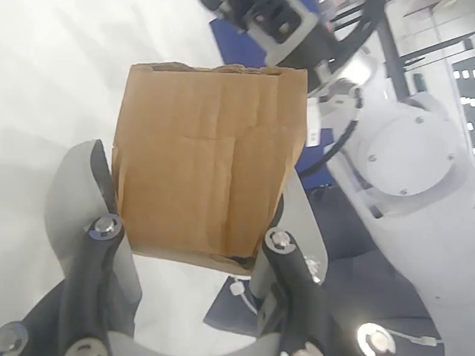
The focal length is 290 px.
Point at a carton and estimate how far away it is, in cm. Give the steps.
Position in the image: (202, 142)
Edge pixels: (195, 264), (217, 67)
Size in the image = √((217 - 195)² + (264 - 67)²) = 198 px
Physical size ≈ 8.0 cm
Depth = focal length · physical size / size in the image = 290 · 8.0 / 198 = 11.7 cm
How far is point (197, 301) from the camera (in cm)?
29.5
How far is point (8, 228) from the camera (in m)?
0.17
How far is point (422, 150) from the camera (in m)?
0.23
